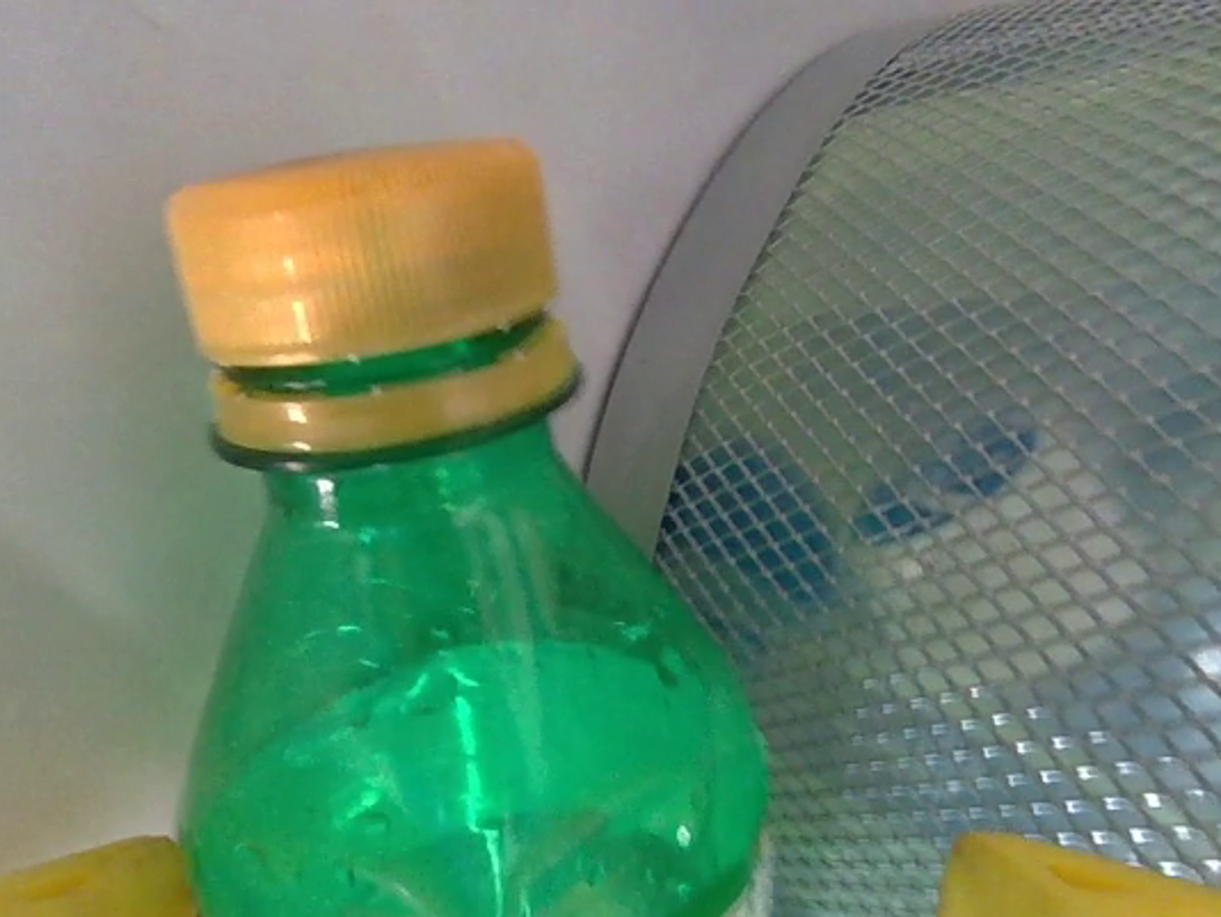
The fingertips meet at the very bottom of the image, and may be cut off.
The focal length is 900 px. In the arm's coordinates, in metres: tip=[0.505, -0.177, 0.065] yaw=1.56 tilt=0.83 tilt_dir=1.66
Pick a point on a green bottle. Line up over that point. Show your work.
Green bottle: at (481, 824)
Where the gripper would land: (565, 882)
Error right in the image: about -0.017 m
Error up in the image: about 0.021 m
Image right, in the arm's axes = (cos(yaw), sin(yaw)) = (cos(1.56), sin(1.56)) = (0.011, 1.000)
Image up, in the arm's axes = (-sin(yaw), cos(yaw)) = (-1.000, 0.011)
Move = error right * image right + error up * image up = -0.017 * (0.011, 1.000) + 0.021 * (-1.000, 0.011) = (-0.021, -0.017) m
Goal = tip + move = (0.505, -0.177) + (-0.021, -0.017) = (0.484, -0.194) m
Length of the move = sqrt((-0.021)^2 + (-0.017)^2) = 0.027 m
Lined up to begin with (within 0.02 m)? 0.027 >= 0.02, so no
